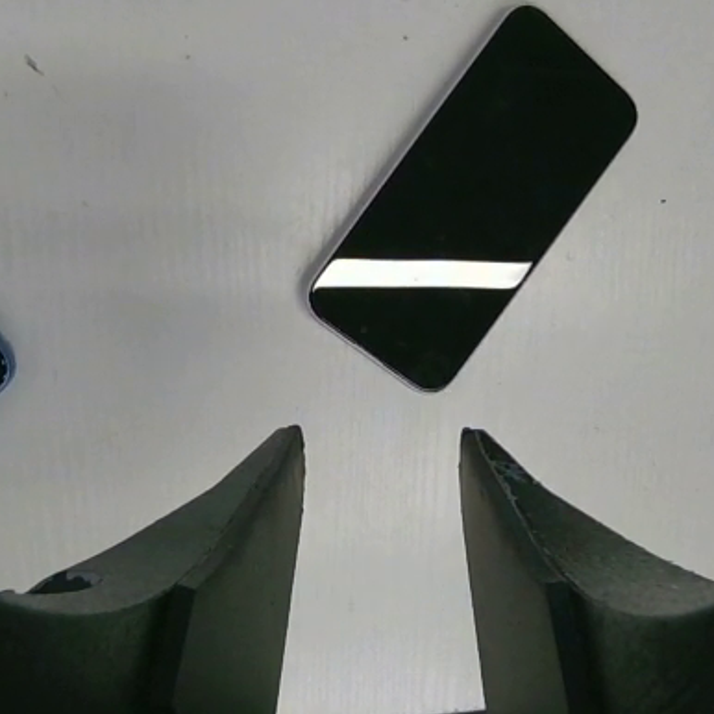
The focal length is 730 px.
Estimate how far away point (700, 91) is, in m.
0.297
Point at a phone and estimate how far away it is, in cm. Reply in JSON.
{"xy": [465, 217], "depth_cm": 28.2}
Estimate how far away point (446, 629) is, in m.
0.322
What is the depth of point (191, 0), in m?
0.252
